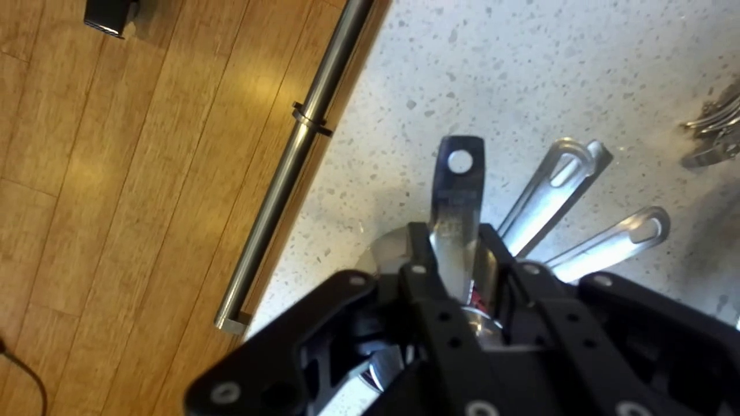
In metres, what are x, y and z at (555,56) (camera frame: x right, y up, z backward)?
(0.092, 0.078, -0.215)

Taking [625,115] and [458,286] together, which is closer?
[458,286]

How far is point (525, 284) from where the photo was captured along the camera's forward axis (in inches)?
4.76

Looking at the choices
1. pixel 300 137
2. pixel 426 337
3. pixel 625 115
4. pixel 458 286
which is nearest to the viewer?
pixel 426 337

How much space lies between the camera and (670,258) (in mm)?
254

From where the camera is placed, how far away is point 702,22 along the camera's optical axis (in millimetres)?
217

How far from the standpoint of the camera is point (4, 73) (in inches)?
40.90

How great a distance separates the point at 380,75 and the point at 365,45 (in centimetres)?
1.9

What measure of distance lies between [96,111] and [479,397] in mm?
1275

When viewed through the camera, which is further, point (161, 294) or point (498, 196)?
point (161, 294)

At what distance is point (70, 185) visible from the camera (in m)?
1.129

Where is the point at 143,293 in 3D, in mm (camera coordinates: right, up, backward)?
(-668, -243, -1231)

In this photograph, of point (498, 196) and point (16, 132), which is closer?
point (498, 196)

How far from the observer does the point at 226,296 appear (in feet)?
1.056

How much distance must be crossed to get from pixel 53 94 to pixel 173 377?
869 mm

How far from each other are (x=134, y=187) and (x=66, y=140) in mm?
195

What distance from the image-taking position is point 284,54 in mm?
1086

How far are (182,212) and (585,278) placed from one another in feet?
3.958

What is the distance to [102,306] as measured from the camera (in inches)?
48.47

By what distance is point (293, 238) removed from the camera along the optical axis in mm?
231

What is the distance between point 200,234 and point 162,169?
0.671 ft

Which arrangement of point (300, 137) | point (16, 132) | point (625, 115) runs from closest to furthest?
point (625, 115)
point (300, 137)
point (16, 132)

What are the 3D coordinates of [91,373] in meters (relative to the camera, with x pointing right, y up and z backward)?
(-0.856, -0.498, -1.286)
